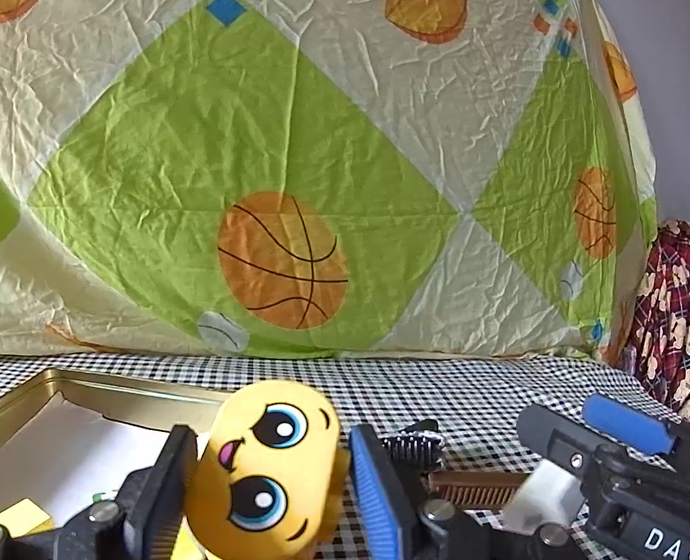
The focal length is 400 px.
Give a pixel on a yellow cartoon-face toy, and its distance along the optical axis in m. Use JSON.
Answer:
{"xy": [267, 485], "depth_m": 0.094}

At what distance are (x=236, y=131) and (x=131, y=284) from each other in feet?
0.698

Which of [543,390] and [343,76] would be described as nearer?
[343,76]

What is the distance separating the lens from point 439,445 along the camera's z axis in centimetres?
25.3

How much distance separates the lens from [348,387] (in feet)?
1.433

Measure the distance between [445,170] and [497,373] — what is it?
0.282 metres

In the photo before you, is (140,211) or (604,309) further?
(604,309)

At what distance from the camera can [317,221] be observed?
17.95 inches

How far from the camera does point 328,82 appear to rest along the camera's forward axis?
0.434 metres

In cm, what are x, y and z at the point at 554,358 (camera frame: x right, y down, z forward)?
(35.0, 11.4, 58.6)

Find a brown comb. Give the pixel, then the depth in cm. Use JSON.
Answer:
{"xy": [473, 488], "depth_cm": 24.2}

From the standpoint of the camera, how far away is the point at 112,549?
0.178 feet

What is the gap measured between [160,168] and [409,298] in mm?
337

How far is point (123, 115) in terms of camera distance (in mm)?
362

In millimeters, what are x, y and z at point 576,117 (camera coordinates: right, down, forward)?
(412, -289, 572)

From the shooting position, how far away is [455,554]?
6.0cm

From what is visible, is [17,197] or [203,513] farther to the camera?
[17,197]

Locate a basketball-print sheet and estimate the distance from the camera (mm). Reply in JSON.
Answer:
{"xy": [218, 148], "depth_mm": 405}

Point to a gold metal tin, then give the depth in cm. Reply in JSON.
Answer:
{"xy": [127, 387], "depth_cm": 28.1}

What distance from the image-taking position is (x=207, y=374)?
16.39 inches

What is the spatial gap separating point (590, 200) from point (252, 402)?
0.693m
